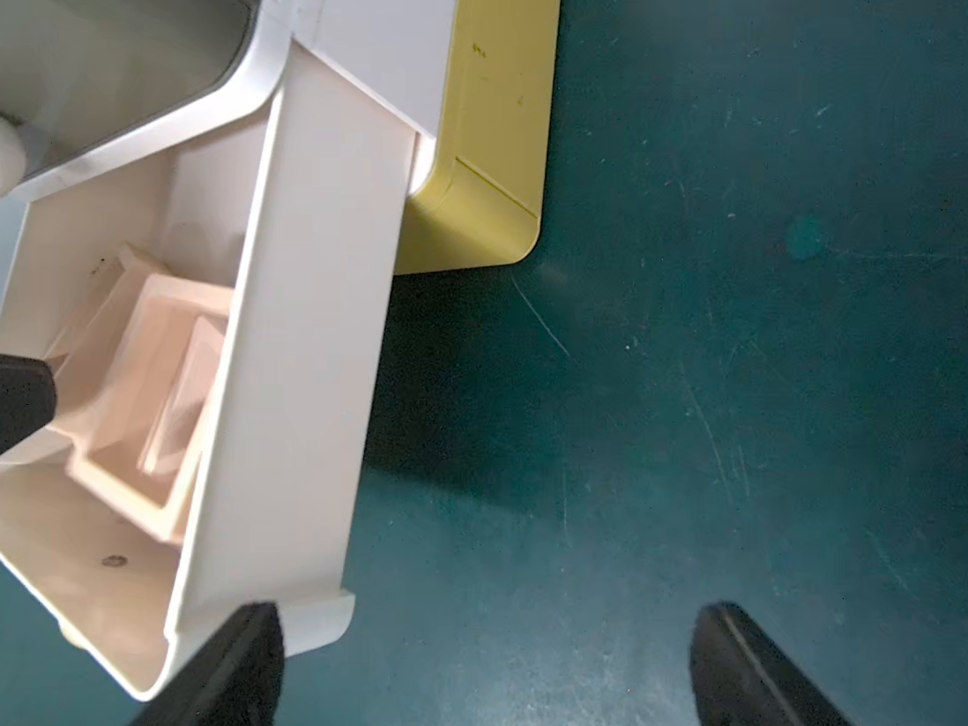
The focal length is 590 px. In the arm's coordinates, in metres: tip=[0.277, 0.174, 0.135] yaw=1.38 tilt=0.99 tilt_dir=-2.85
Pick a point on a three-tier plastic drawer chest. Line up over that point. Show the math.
Three-tier plastic drawer chest: pixel (368, 20)
Where the gripper would land: (711, 608)
Gap right in the image ≈ -0.049 m
Gap up in the image ≈ 0.157 m
Image right, in the arm's axes = (cos(yaw), sin(yaw)) = (cos(1.38), sin(1.38)) = (0.190, 0.982)
Image up, in the arm's axes = (-sin(yaw), cos(yaw)) = (-0.982, 0.190)
Move = gap right × image right + gap up × image up = -0.049 × (0.190, 0.982) + 0.157 × (-0.982, 0.190) = (-0.163, -0.018) m
Target = tip + move = (0.277, 0.174) + (-0.163, -0.018) = (0.114, 0.156) m
Length of the move = √((-0.163)² + (-0.018)²) = 0.164 m
Already lined up (within 0.02 m)? 0.164 ≥ 0.02, so no
